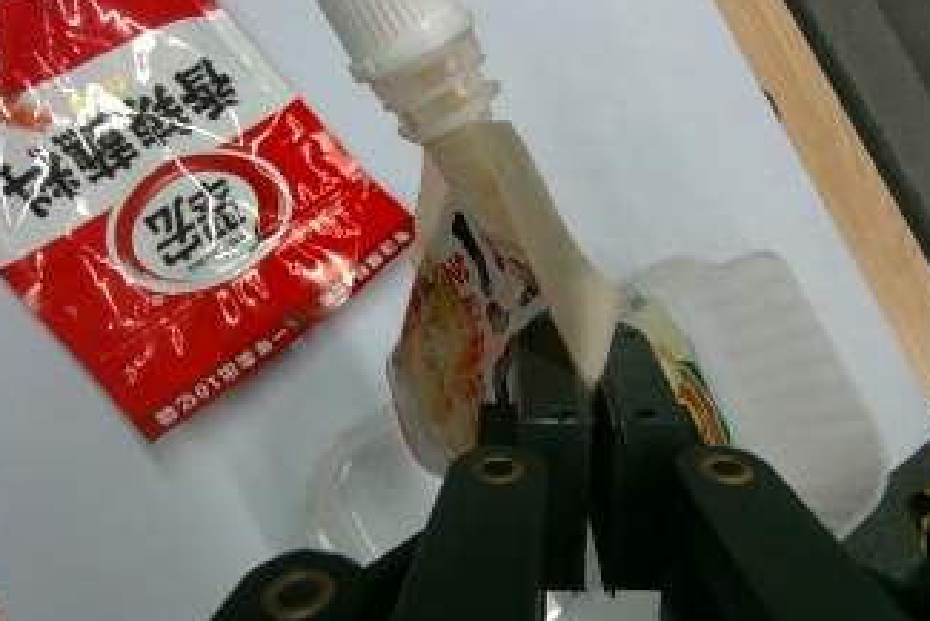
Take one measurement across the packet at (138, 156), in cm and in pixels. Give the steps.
Real size ≈ 15.6 cm
Edge pixels: (4, 277), (256, 52)
Size in pixels = √((256 − 4)² + (277 − 52)²) = 338 px
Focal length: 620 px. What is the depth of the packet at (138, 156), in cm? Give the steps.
Depth = focal length × real size ÷ size in pixels = 620 × 15.6 ÷ 338 = 28.6 cm
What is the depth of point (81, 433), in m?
0.264
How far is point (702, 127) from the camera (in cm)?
40.3
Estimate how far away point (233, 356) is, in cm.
27.8
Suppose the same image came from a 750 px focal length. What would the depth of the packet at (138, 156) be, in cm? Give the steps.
Depth = focal length × real size ÷ size in pixels = 750 × 15.6 ÷ 338 = 34.6 cm
